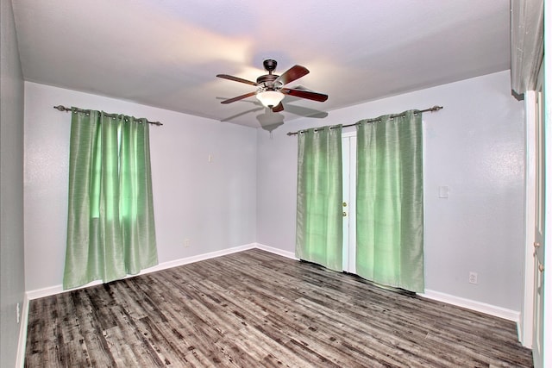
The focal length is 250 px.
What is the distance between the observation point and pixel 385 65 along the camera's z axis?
97.8 inches

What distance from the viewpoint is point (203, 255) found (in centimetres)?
449

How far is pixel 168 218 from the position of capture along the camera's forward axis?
13.3 ft

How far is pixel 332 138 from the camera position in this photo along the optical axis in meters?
3.96

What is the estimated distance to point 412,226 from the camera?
121 inches

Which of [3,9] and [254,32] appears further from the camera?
[254,32]

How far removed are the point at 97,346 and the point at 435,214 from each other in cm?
369

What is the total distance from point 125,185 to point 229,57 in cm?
242

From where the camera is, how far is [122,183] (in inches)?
138

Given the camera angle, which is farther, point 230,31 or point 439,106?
point 439,106

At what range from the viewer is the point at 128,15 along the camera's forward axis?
1745 mm

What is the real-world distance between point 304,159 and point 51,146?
137 inches

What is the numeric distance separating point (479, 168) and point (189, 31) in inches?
124

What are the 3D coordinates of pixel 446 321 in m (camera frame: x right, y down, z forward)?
(1.73, 1.39, 2.53)

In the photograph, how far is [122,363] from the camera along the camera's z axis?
1935mm

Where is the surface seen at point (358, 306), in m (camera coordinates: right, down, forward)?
(0.93, 1.39, 2.83)

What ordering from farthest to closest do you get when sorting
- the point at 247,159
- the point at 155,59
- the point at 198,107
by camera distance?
the point at 247,159
the point at 198,107
the point at 155,59

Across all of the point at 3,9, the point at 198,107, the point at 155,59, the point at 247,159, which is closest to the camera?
the point at 3,9

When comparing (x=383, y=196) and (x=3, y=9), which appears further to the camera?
(x=383, y=196)

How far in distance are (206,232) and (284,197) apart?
61.6 inches

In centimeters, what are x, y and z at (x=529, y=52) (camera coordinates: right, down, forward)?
(163, -85, 161)

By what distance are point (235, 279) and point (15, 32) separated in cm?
334

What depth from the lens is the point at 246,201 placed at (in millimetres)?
5195
